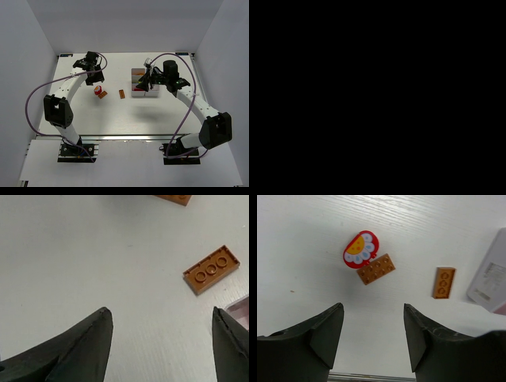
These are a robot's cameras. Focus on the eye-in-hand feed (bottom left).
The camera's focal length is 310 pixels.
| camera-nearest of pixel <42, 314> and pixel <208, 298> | pixel <208, 298> |
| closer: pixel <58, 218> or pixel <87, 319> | pixel <87, 319> |
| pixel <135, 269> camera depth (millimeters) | 408 |
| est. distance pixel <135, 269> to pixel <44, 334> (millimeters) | 141 |
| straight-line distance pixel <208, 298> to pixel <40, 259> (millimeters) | 237 |
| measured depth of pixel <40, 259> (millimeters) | 453 |
